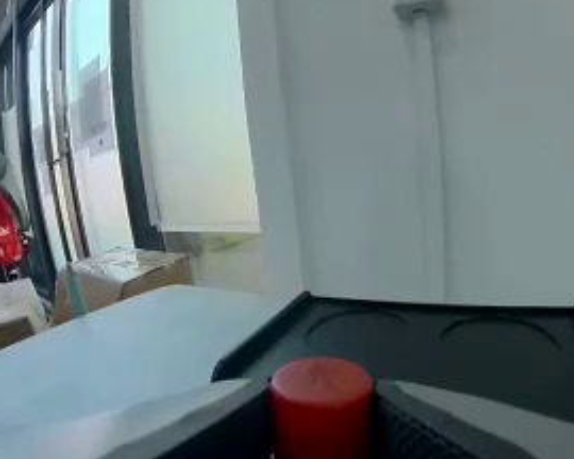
1. Estimate the distance from the camera to the point at (426,5).
The depth is 43 centimetres.
2. i need the depth for the point at (330,26)
Roughly 53 centimetres from the viewpoint.
3. Quick one: depth of the point at (62,413)?
That's 27 centimetres.
4. Along the viewing direction, how far away is the point at (302,332)?
About 25 centimetres from the camera.
5. Figure out whether the point at (45,275) or the point at (334,247) is nearer the camera.
It looks like the point at (334,247) is nearer.
6. Calculate the distance from the point at (62,413) to the point at (45,275).
Around 267 centimetres, point to point.
7. Estimate the camera's range to the point at (319,107).
About 58 centimetres from the camera.
